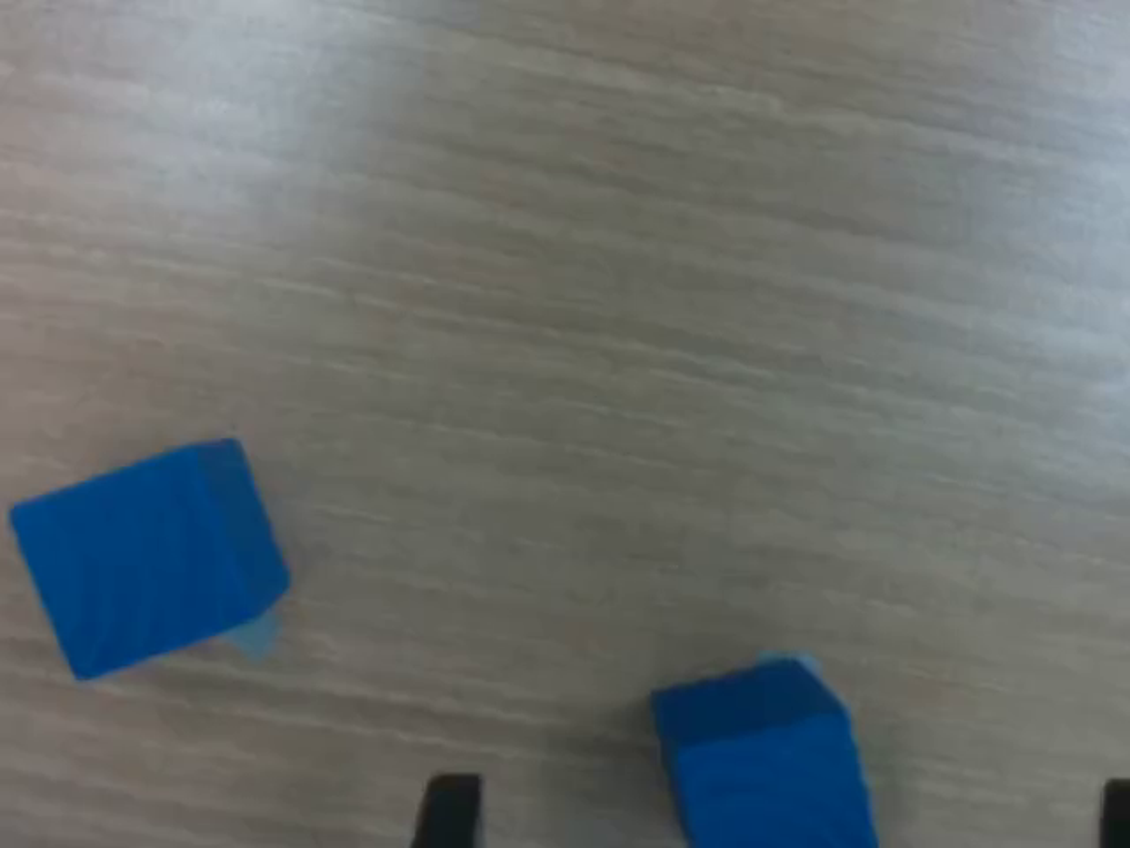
### Any idea how wide the blue cube near (154, 557) is?
1: 2.2 cm 2: 3.3 cm
2

